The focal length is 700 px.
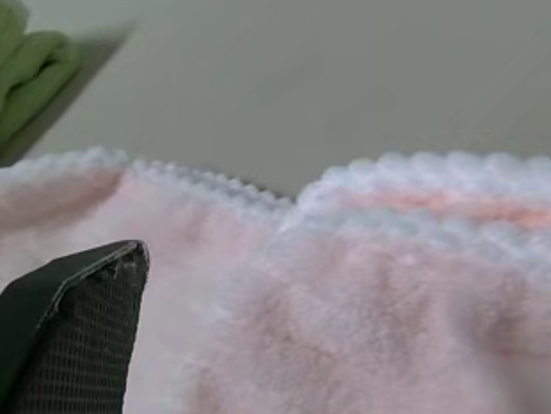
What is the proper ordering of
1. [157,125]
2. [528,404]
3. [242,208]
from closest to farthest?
[528,404] < [242,208] < [157,125]

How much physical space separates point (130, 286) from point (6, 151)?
13.80 inches

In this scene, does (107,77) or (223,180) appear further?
(107,77)

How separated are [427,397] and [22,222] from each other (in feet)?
0.607

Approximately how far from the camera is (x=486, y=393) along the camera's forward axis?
5.28 inches

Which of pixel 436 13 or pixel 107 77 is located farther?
pixel 107 77

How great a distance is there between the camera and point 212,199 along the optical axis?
246 millimetres

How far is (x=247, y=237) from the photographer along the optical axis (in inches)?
8.79

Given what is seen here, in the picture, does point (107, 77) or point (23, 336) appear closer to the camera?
point (23, 336)

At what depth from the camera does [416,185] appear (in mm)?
164

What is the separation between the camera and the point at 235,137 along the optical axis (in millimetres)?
288

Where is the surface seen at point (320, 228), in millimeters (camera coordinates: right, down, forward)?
(11, 5, 171)

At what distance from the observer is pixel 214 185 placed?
0.258 m

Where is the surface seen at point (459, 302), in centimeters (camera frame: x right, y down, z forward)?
(3.8, 2.0, 14.4)

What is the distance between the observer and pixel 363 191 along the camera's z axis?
0.176 meters

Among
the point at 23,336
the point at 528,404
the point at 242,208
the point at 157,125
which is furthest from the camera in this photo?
the point at 157,125

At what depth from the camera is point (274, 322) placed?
16.4cm

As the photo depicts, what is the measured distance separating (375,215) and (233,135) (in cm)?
13.5

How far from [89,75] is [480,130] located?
0.973ft

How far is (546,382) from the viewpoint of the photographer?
0.130m

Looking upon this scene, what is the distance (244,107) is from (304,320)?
0.157 metres

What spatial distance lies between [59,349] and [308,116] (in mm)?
204

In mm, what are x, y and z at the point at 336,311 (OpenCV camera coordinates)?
(14, 23, 157)
